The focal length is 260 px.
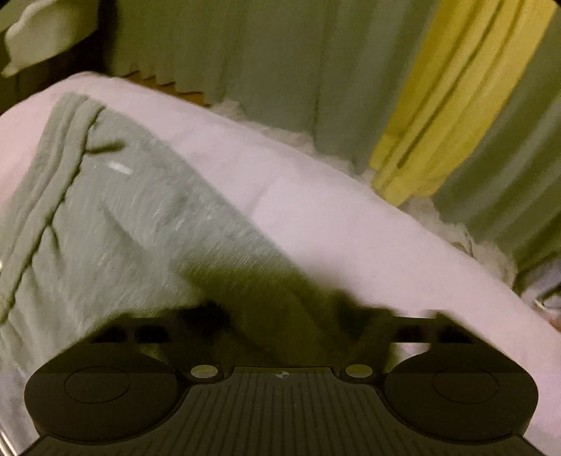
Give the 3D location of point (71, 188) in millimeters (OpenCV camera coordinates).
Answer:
(-148, -37, 141)

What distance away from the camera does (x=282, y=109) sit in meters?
0.867

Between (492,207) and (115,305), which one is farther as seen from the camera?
(492,207)

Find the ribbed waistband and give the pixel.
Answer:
(46,168)

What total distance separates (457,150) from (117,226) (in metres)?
0.974

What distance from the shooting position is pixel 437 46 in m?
0.489

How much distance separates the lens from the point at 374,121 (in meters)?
0.760

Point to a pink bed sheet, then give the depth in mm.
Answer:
(316, 210), 178 mm

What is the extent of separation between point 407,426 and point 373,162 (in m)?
0.972

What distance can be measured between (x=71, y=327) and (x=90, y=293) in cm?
2.5

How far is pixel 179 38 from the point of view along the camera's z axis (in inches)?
28.30

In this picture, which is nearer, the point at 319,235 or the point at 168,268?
the point at 168,268

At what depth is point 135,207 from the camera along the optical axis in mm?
146

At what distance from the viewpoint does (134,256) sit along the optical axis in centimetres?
13.3

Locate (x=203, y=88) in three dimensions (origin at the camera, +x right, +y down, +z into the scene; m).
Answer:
(-0.297, -0.600, 0.889)

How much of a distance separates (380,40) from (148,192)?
772 mm

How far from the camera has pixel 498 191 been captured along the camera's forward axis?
730 millimetres

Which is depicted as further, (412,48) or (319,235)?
(412,48)

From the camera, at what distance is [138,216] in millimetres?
144
